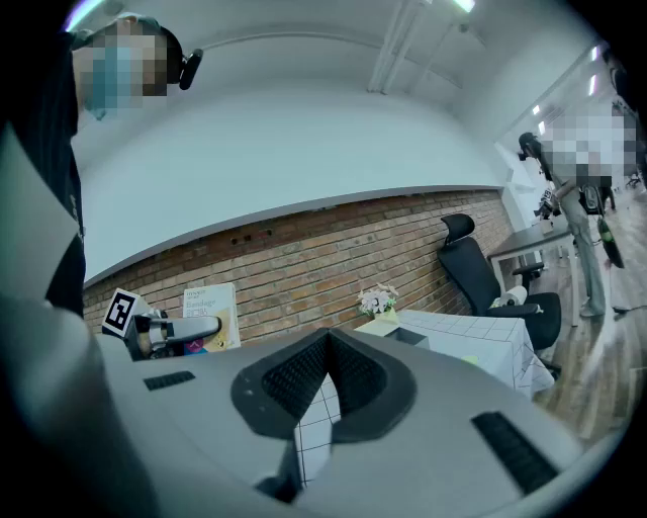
In camera coordinates, the evenly lit brick wall @ (303, 268) has a depth of 0.779 m.
Looking through the camera, the spot at pixel (262, 299) is about 0.712 m away.
The distance of the evenly lit brick wall @ (303, 268) from the spot at pixel (287, 197) is about 0.361 m.
